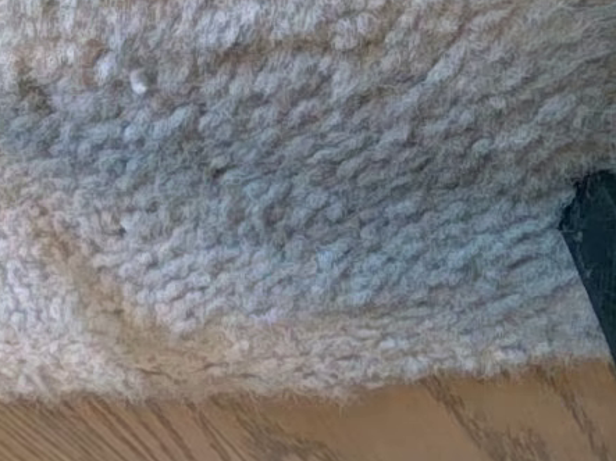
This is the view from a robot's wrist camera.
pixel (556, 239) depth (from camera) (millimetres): 138
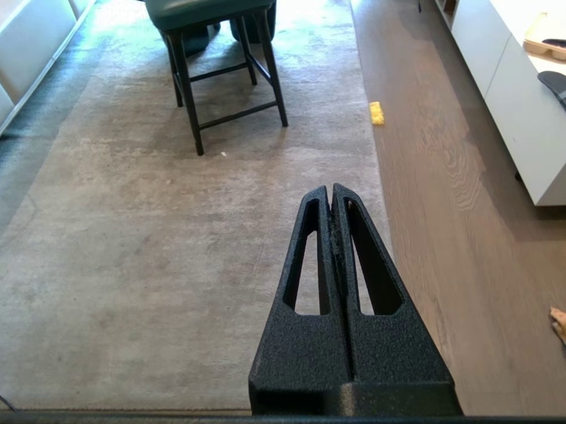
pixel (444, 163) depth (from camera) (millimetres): 1527
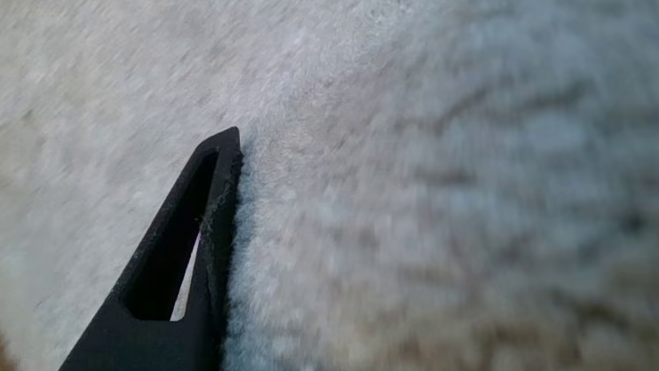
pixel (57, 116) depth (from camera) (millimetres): 284
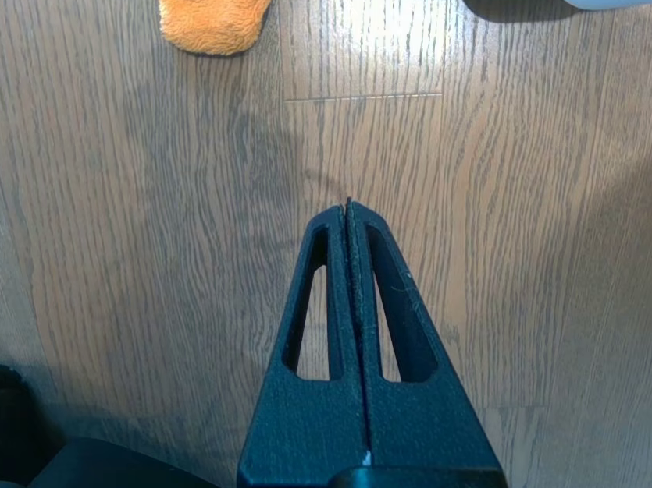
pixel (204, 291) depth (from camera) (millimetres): 464
